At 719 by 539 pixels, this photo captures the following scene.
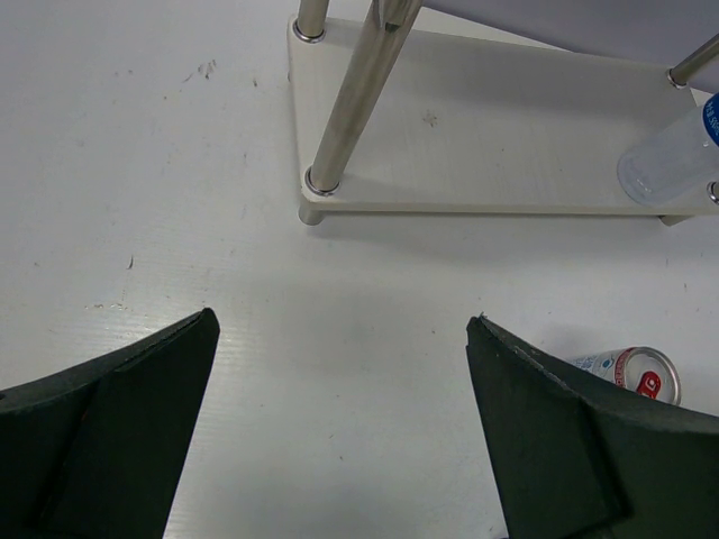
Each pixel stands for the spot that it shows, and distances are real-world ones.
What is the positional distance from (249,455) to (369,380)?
0.117 meters

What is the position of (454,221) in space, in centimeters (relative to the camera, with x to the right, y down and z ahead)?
(10.3, -5.4, 46.7)

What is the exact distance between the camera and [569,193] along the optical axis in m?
0.437

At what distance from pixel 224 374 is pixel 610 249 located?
45.1 centimetres

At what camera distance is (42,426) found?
68 millimetres

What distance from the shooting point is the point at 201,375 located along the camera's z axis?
13.7 cm

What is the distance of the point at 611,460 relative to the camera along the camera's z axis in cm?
6.5

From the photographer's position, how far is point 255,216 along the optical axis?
1.344 feet

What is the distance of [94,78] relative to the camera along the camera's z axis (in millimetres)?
407

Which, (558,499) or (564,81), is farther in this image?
(564,81)

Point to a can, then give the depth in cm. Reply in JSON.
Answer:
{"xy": [636, 374], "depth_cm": 31.2}

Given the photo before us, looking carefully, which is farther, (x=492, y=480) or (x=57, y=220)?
(x=492, y=480)

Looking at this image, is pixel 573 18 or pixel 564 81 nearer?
pixel 564 81

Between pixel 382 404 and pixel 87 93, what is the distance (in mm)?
392

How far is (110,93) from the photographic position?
407 mm

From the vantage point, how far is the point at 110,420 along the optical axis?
8.7 cm

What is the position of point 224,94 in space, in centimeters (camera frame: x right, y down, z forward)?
(-13.4, -17.8, 43.8)

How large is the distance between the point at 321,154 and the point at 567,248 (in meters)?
0.326
